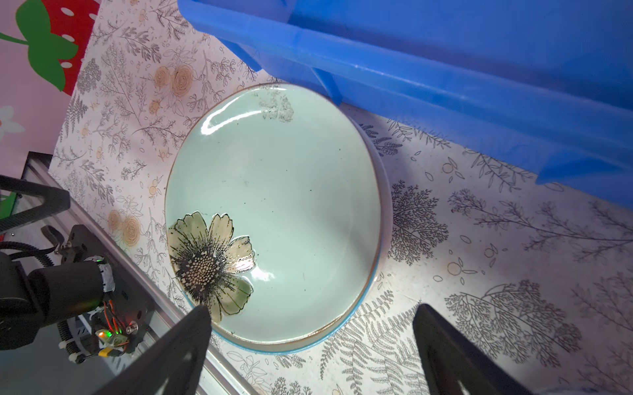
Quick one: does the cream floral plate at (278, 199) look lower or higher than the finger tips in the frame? Higher.
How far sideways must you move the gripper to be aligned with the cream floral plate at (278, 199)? 29 mm left.
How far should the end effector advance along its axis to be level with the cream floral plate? 116 mm.
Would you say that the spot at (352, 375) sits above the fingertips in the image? No.
